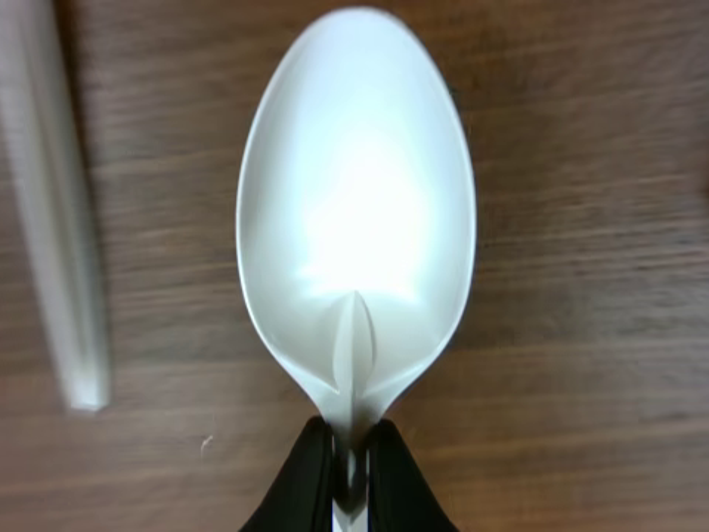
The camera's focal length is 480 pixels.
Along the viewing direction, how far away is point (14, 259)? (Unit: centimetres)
10.4 centimetres from the camera.
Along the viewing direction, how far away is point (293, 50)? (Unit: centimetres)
8.2 centimetres from the camera.
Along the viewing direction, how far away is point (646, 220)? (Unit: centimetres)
9.3 centimetres from the camera.
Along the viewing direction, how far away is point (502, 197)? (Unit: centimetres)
9.3 centimetres from the camera.
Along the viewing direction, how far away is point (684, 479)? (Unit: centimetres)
11.7 centimetres from the camera.
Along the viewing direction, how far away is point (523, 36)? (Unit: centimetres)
8.2 centimetres from the camera.
